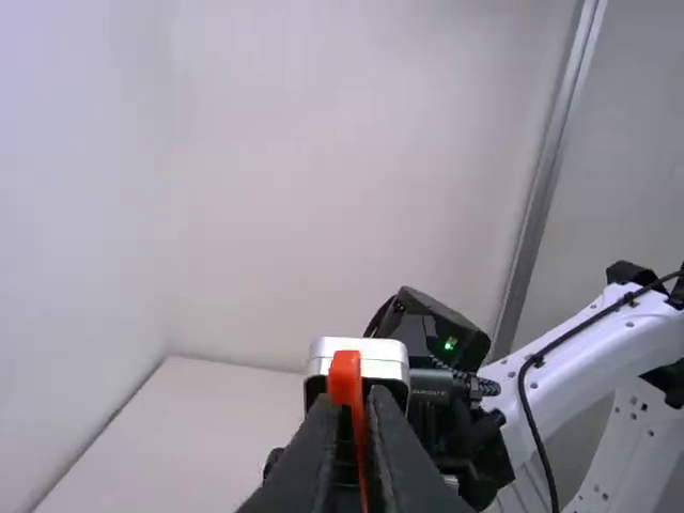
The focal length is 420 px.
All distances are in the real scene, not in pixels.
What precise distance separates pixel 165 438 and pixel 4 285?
384 millimetres

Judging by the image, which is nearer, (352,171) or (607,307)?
(607,307)

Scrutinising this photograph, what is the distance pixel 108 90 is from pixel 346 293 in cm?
60.3

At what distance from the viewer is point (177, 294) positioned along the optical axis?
0.98m

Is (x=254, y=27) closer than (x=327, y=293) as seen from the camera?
Yes

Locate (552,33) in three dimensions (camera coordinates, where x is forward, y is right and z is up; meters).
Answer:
(0.814, 0.396, 0.447)

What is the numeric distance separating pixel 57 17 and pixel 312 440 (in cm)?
70.5

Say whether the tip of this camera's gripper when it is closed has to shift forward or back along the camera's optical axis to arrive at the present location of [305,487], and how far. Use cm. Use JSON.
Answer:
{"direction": "back", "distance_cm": 3.8}

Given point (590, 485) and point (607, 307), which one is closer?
point (607, 307)

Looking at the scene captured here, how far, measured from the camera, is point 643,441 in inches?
15.36

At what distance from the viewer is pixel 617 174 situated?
867 millimetres

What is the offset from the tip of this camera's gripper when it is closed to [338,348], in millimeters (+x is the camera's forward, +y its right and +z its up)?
(79, -6, -2)

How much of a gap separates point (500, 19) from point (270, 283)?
729 millimetres

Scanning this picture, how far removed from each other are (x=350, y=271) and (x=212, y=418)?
1.371ft

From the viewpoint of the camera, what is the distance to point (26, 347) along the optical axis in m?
0.56

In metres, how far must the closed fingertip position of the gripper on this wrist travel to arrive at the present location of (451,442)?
0.20

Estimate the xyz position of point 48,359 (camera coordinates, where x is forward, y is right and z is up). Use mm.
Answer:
(605, -443, -145)

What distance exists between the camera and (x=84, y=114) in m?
0.62

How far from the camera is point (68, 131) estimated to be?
1.949ft

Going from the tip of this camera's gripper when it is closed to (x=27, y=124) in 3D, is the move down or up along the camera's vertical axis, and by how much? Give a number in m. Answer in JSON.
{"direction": "up", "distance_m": 0.206}

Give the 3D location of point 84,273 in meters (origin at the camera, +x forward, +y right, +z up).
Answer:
(0.667, -0.429, -0.020)

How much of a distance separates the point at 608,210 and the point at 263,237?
29.69 inches

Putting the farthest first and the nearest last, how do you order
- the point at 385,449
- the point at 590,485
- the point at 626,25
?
the point at 626,25 → the point at 590,485 → the point at 385,449

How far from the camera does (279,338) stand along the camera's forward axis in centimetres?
100.8

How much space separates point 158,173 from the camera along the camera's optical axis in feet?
2.87

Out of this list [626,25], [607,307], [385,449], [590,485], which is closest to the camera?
[385,449]

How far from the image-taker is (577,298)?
947 millimetres
